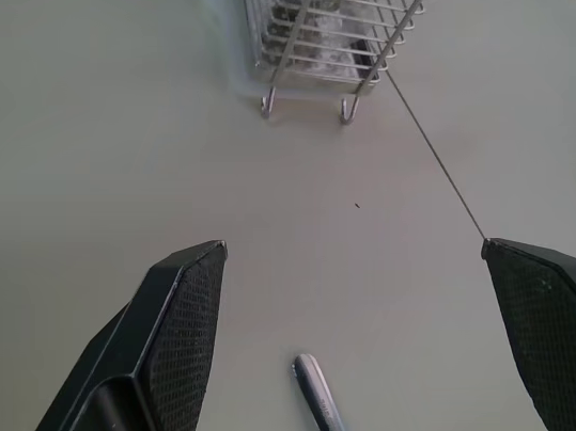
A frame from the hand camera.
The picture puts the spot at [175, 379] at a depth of 2.7 inches.
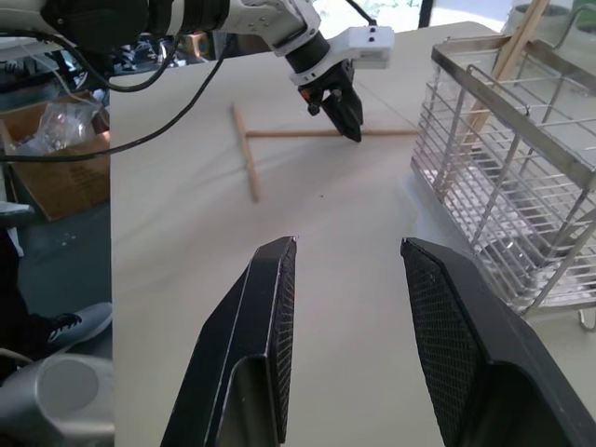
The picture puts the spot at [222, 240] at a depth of 13.9 inches.
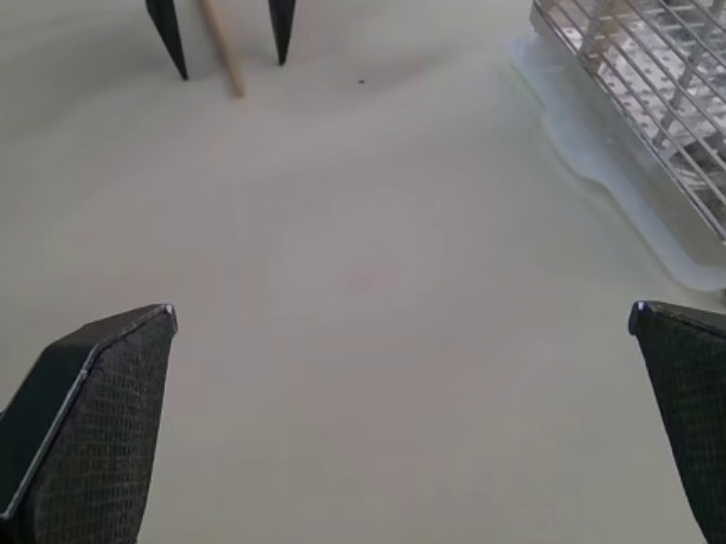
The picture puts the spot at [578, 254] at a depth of 11.5 inches.
